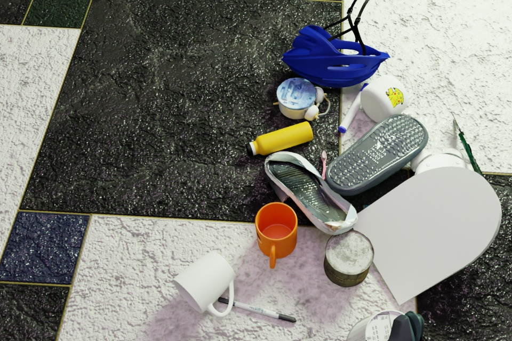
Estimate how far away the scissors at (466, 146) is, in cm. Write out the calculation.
Edges: (453, 118), (481, 175)
Actual size across the view ~ 13.8 cm
Size in the image = sqrt((481 - 453)**2 + (175 - 118)**2) = 64 px
Focal length ~ 490 px
Distance = focal length * actual size / size in the image = 490 * 13.8 / 64 = 105.7 cm
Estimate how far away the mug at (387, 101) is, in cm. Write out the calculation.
Edges: (362, 108), (404, 87)
Actual size across the view ~ 10.4 cm
Size in the image = sqrt((404 - 362)**2 + (108 - 87)**2) = 47 px
Distance = focal length * actual size / size in the image = 490 * 10.4 / 47 = 108.4 cm
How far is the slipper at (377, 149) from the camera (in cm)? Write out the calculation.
Edges: (335, 192), (419, 121)
Actual size across the view ~ 22.6 cm
Size in the image = sqrt((419 - 335)**2 + (192 - 121)**2) = 110 px
Distance = focal length * actual size / size in the image = 490 * 22.6 / 110 = 100.7 cm
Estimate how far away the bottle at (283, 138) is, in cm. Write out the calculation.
Edges: (247, 150), (312, 130)
Actual size across the view ~ 14.7 cm
Size in the image = sqrt((312 - 247)**2 + (150 - 130)**2) = 68 px
Distance = focal length * actual size / size in the image = 490 * 14.7 / 68 = 105.9 cm
